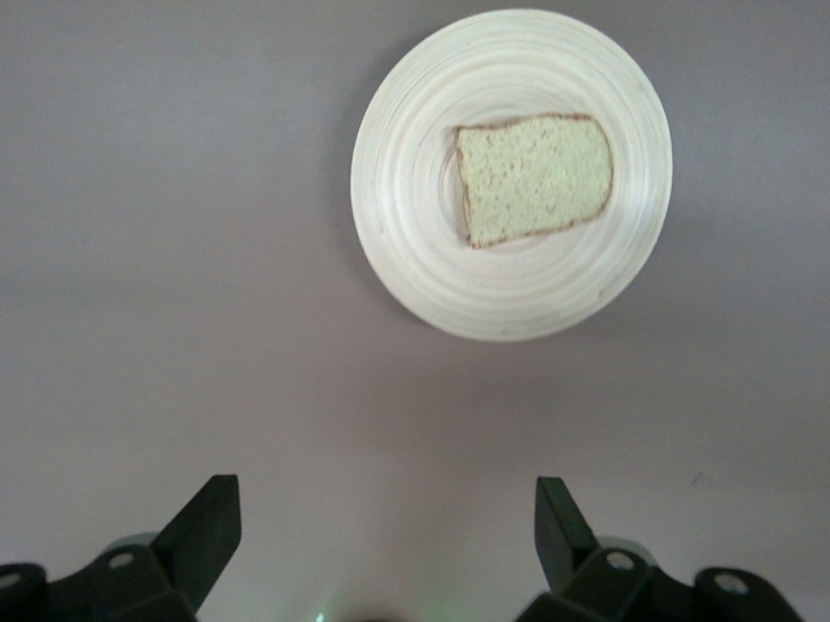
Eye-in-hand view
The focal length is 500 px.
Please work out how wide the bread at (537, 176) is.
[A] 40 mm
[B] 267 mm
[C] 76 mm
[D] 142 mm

D

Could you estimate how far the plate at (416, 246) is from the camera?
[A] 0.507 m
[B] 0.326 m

A

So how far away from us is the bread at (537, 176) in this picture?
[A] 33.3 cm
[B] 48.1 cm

B

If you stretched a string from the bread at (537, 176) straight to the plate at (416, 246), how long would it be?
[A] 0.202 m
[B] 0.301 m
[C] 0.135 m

C

